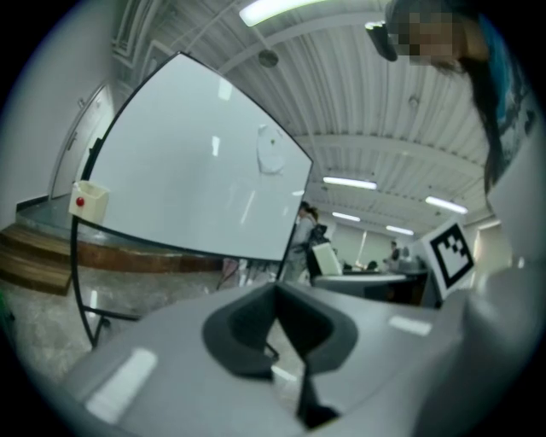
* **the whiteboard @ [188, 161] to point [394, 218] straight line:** 563.1 centimetres.
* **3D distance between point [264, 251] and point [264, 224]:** 18.0 centimetres.
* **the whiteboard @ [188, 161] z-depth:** 46.6 centimetres.
